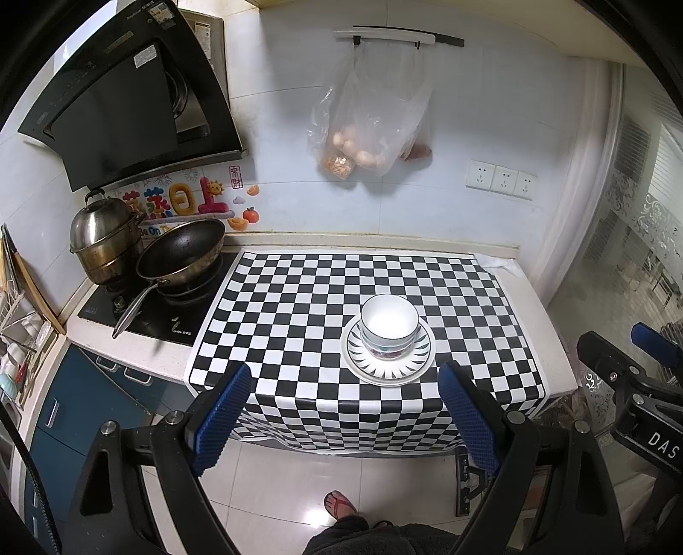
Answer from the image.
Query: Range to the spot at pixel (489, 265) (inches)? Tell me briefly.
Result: The depth is 31 in.
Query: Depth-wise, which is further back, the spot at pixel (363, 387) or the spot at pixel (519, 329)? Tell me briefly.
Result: The spot at pixel (519, 329) is more distant.
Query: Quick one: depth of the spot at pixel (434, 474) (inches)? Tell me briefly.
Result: It's 35 in away.
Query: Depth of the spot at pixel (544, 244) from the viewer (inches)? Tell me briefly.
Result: It's about 27 in away.
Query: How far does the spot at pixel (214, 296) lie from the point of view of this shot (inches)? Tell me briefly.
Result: Somewhere near 27 in.
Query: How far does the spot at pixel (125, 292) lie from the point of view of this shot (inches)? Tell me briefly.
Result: The spot at pixel (125, 292) sits about 27 in away.
